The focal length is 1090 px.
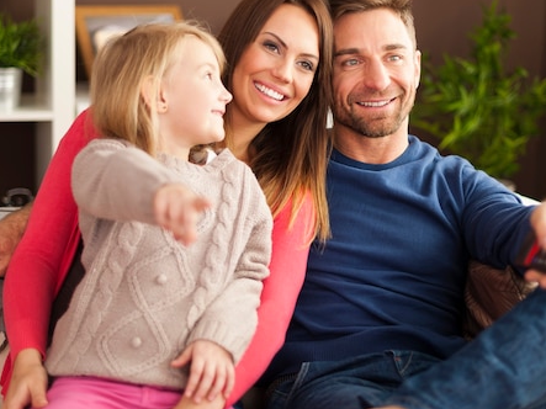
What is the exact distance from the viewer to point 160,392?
4.97 ft

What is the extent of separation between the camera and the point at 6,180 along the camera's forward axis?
3.41 m

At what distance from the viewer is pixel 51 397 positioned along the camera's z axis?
1505 millimetres

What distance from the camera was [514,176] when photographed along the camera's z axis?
383 cm

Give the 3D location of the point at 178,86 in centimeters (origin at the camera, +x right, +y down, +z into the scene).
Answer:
(-14, -17, 159)

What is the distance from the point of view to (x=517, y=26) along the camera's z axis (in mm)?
3739

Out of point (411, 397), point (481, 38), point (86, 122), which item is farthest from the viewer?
point (481, 38)

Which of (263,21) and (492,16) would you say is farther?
(492,16)

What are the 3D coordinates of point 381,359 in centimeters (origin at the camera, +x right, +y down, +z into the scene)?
(17, 25, 175)

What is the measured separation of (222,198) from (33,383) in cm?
37

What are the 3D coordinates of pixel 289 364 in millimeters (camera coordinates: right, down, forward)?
(27, 266, 1818)

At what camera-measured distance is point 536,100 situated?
11.0 ft

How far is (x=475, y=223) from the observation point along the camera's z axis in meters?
1.85

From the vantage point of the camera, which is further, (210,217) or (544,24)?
(544,24)

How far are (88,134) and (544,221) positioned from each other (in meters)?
0.72

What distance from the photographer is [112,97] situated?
1.57m

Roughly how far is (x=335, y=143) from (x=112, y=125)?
58cm

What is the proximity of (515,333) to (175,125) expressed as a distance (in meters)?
0.57

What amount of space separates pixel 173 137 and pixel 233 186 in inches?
4.5

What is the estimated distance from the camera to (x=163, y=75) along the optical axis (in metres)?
1.59

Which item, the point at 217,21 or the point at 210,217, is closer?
the point at 210,217

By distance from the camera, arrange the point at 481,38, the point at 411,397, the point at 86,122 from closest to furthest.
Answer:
the point at 411,397, the point at 86,122, the point at 481,38

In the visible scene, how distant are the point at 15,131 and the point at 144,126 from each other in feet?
6.31
